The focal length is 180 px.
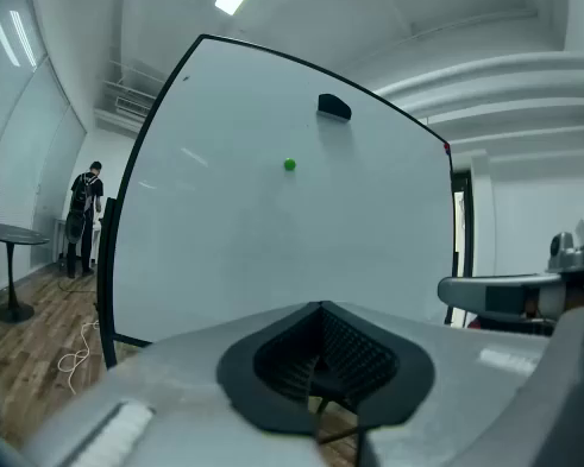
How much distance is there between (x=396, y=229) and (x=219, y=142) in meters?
0.59

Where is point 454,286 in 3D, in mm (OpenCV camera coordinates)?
(126, 47, 108)

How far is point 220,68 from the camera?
1.240 ft

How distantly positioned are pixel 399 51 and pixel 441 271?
1.85m

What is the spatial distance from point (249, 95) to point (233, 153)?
0.612 feet

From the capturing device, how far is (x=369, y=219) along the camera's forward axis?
508mm

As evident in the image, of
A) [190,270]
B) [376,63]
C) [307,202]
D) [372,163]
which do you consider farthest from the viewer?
[376,63]

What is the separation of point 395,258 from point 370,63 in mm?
1916

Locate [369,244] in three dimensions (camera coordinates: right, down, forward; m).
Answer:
(0.228, 0.036, 0.506)

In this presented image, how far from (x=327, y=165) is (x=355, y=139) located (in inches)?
6.00

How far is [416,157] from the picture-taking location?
58.9 centimetres

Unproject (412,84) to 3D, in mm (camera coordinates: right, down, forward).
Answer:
(605, -749, 602)

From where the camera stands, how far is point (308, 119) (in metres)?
0.46

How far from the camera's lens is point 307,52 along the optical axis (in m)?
1.38

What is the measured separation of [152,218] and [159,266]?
106mm

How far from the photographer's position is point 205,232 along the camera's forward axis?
0.38 metres

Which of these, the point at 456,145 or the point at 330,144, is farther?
the point at 456,145

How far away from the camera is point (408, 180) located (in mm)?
566

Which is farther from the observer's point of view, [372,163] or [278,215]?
[372,163]

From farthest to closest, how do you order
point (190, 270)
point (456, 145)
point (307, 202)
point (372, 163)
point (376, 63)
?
point (376, 63), point (456, 145), point (372, 163), point (307, 202), point (190, 270)

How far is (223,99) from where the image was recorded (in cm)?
38.6

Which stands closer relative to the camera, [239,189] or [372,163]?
[239,189]

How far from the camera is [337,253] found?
47.5 centimetres
